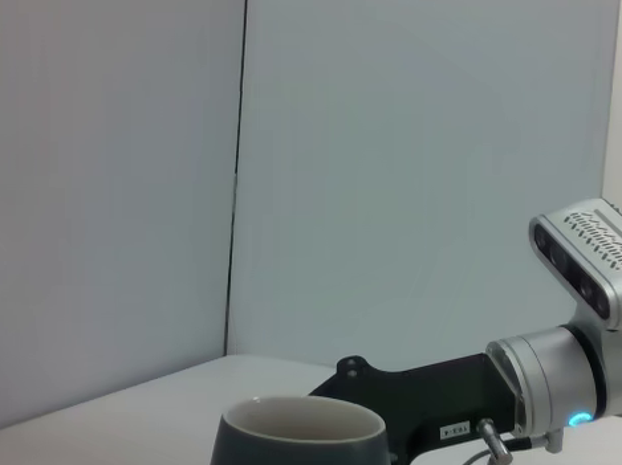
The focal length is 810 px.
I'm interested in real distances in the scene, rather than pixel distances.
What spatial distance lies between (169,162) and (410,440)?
1.514 feet

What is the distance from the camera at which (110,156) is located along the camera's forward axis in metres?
0.714

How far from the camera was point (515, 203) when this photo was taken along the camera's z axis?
0.837 m

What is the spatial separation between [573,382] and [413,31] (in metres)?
0.528

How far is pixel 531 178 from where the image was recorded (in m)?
0.830

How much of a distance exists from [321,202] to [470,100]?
0.198 metres

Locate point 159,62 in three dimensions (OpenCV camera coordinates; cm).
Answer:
(-14.5, -16.3, 77.7)

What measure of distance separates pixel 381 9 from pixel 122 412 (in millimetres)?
501

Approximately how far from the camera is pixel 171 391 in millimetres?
760

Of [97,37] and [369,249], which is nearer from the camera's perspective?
[97,37]

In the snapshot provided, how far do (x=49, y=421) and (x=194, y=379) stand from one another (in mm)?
192

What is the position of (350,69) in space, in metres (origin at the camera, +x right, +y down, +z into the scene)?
(0.044, -0.181, 0.899)

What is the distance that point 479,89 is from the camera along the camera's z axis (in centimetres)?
84.6

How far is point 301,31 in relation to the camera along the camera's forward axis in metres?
0.920

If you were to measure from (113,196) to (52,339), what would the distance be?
0.458 ft

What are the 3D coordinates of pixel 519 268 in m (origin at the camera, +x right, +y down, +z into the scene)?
(0.215, 0.037, 0.837)

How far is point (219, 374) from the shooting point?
2.781 feet

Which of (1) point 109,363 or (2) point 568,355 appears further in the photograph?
(1) point 109,363

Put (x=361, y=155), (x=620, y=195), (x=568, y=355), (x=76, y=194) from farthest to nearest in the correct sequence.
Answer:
(x=620, y=195)
(x=361, y=155)
(x=76, y=194)
(x=568, y=355)

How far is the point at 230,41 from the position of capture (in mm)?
906

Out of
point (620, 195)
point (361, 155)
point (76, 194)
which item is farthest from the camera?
point (620, 195)

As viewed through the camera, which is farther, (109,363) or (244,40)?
(244,40)

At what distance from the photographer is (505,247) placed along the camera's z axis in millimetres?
841
